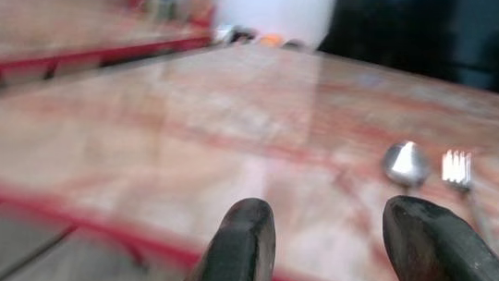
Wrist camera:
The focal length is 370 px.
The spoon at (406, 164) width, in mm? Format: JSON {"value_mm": 46}
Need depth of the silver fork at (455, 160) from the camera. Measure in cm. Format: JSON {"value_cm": 39.0}
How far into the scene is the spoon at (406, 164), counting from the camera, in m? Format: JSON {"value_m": 0.335}
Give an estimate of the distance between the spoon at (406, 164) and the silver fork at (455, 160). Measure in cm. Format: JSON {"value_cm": 8.8}
